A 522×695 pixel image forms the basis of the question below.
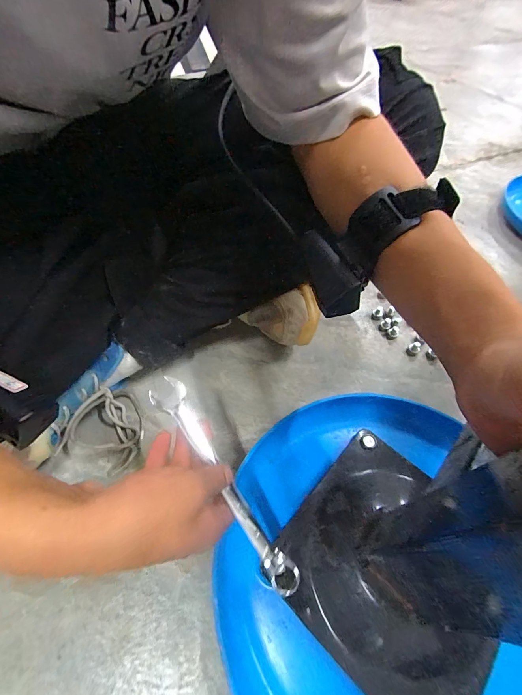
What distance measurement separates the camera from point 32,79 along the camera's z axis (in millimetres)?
190

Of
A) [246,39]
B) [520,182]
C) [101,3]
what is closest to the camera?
[101,3]

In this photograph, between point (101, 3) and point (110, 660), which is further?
point (110, 660)

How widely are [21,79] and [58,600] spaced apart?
38.0cm

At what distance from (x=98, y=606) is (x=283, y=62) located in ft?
1.411

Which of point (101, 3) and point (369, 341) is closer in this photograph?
point (101, 3)

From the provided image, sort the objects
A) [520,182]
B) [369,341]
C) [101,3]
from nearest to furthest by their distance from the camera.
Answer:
[101,3] < [369,341] < [520,182]

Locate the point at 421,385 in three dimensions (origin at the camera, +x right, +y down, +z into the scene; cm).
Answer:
(19.8, 4.7, 38.6)

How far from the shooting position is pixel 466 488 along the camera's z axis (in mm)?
191

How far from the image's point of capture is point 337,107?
0.222 m

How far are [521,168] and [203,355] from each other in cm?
80.9

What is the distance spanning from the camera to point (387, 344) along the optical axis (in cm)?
41.2

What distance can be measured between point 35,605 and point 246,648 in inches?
6.92

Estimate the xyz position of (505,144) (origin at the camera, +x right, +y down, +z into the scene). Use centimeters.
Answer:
(63.2, -52.6, 80.6)

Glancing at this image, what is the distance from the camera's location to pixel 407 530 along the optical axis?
22.3 cm

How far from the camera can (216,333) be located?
0.408m

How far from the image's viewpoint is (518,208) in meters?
0.568

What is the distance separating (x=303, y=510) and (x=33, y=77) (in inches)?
14.45

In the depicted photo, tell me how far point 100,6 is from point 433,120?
0.924ft

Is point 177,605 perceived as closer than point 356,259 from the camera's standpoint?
No

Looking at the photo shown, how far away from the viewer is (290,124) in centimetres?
23.1

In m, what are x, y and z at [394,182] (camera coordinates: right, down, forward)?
(0.090, -0.111, 0.209)

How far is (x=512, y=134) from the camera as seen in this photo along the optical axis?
837 millimetres
